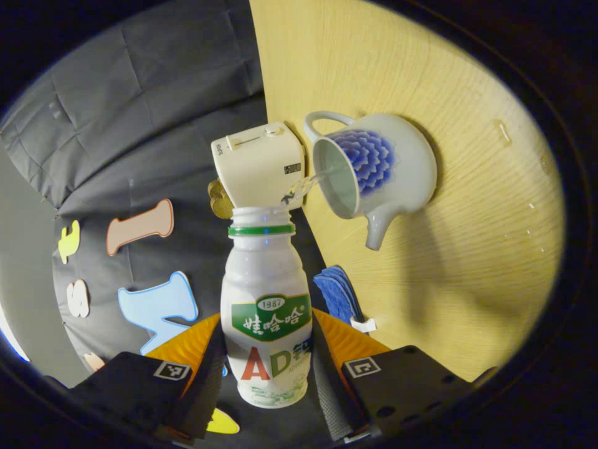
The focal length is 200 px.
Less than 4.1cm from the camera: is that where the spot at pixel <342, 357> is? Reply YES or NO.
NO

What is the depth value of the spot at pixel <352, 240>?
About 32.8cm.

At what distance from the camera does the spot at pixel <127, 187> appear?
Approximately 54.2cm.

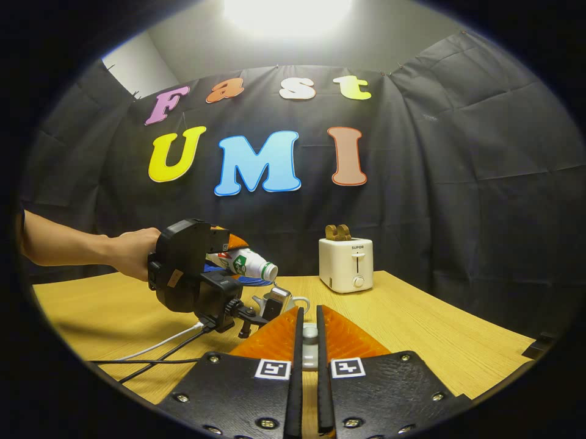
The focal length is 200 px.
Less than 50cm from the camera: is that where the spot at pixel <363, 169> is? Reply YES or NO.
NO

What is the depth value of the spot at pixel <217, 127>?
About 79.5cm.

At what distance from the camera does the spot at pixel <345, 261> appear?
Approximately 47.5cm.

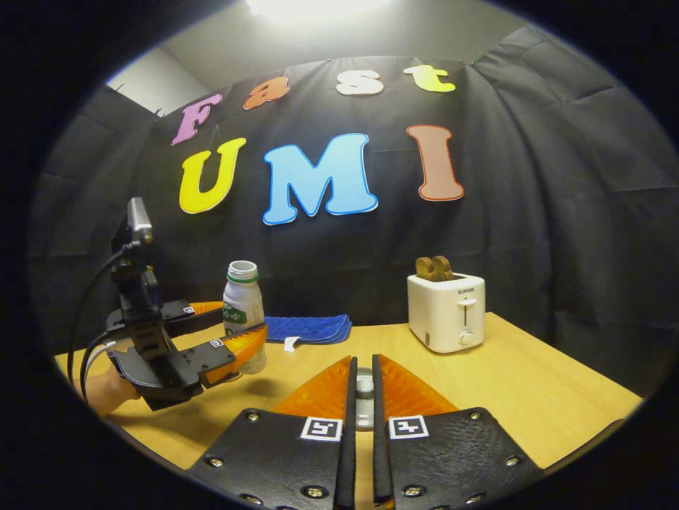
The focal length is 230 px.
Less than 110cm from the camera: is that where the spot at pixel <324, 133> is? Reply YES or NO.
YES

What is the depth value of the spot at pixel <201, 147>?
About 74.6cm.

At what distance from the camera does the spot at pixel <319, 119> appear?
Approximately 67.4cm.

